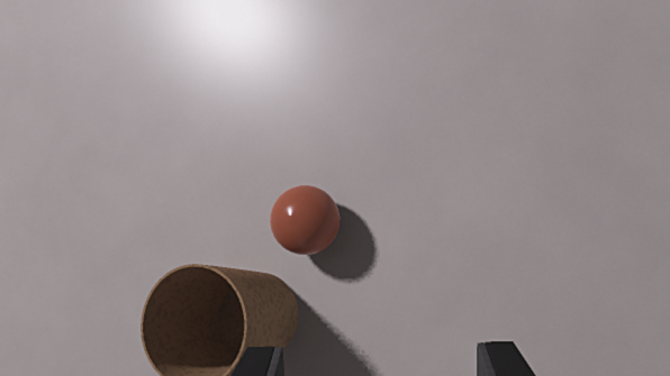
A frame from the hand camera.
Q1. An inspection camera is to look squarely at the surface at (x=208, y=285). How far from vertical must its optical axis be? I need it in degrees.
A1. ~86 degrees

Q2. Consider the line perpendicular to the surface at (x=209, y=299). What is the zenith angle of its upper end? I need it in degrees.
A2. ~86 degrees

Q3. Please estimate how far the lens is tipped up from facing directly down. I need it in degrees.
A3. ~21 degrees

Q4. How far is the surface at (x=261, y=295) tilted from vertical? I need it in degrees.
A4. ~4 degrees

